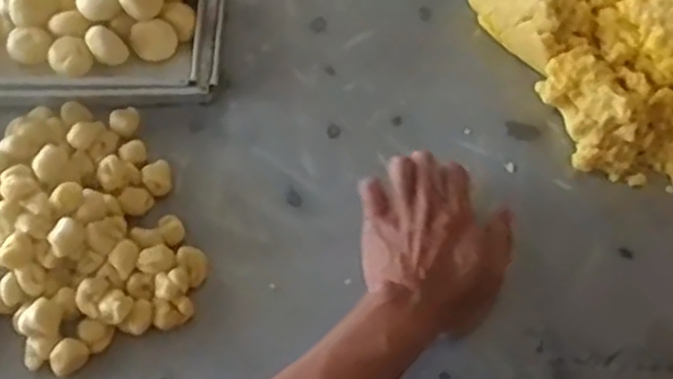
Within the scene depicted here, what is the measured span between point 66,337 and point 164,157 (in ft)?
0.535

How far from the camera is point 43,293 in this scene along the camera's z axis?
550mm

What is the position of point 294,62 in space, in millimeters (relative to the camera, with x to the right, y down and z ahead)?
(-38, -113, 679)

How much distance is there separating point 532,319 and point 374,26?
29.7 centimetres

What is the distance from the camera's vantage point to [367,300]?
50.1 centimetres

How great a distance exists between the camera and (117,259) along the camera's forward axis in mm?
553

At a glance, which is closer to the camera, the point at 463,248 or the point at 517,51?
the point at 463,248

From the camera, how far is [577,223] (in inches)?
23.40

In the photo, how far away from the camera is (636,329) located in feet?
1.829

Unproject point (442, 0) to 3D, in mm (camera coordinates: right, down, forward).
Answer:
(99, -178, 719)

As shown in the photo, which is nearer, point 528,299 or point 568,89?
point 528,299

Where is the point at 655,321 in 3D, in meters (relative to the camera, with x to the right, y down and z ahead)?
(0.220, 0.090, 0.559)

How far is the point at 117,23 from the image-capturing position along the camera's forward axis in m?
0.665

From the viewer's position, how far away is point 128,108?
2.121 ft

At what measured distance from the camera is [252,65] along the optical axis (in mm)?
681

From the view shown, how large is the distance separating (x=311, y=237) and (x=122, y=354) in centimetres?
16.1

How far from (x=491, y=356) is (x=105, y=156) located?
0.327 m

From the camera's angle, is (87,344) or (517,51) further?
(517,51)

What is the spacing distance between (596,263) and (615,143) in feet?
0.325

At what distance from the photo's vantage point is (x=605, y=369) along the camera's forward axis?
542 mm

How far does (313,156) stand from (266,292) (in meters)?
0.124

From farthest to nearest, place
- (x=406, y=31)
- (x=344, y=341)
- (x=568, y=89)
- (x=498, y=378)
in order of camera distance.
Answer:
1. (x=406, y=31)
2. (x=568, y=89)
3. (x=498, y=378)
4. (x=344, y=341)

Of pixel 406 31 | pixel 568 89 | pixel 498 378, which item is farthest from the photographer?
pixel 406 31
